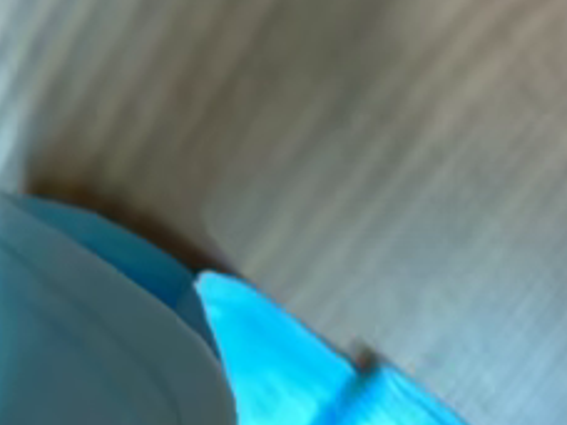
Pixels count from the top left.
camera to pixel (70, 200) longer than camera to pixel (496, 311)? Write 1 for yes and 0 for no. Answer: 0
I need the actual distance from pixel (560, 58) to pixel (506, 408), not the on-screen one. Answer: 11cm.
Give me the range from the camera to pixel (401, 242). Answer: 25cm.
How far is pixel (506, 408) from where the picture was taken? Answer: 27cm.
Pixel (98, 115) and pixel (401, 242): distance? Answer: 10cm.
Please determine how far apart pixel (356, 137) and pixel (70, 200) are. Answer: 8cm.
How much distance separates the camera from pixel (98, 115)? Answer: 22cm.
